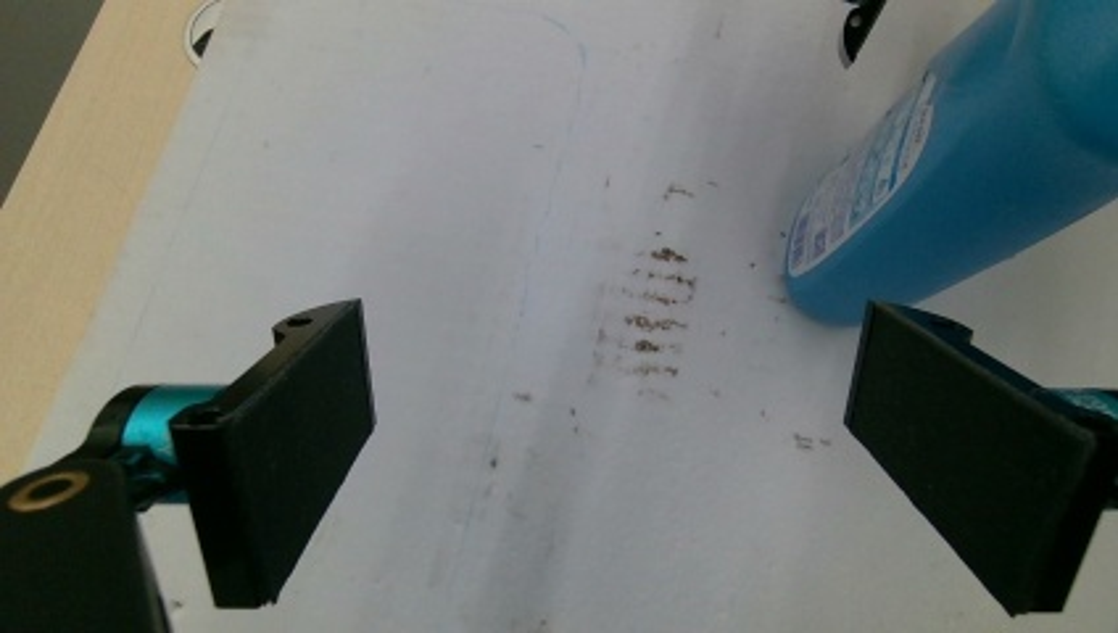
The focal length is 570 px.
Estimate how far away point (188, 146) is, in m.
0.292
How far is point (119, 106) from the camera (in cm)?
31.9
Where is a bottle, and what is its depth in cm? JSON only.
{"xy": [953, 159], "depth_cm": 14.9}
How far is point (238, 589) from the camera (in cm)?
7.2
